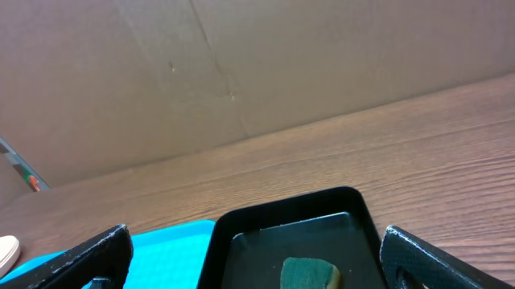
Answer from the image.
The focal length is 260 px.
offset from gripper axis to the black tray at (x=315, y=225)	76 millimetres to the right; 162 millimetres down
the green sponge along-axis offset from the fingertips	100 millimetres
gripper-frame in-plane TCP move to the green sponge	50 millimetres to the right; 142 millimetres down
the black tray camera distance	333 millimetres
